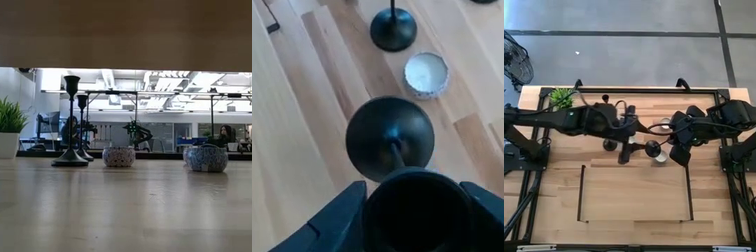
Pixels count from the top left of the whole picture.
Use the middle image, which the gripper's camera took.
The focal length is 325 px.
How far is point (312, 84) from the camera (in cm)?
47.5
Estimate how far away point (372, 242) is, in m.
0.09
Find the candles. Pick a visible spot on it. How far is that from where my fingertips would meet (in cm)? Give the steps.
Where the fingertips would meet: pixel (418, 192), depth ≈ 10.9 cm
Candles: pixel (426, 74), depth ≈ 44.2 cm
Ahead = object depth - fingertip depth = 44.2 - 10.9 = 33.3 cm
Right of the fingertips ≈ 4.3 cm
Down from the fingertips ≈ -10.4 cm
Straight-line distance = sqrt(ahead^2 + right^2 + down^2) = sqrt(33.3^2 + 4.3^2 + (-10.4)^2) = 35.2 cm
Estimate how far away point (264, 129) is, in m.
0.31
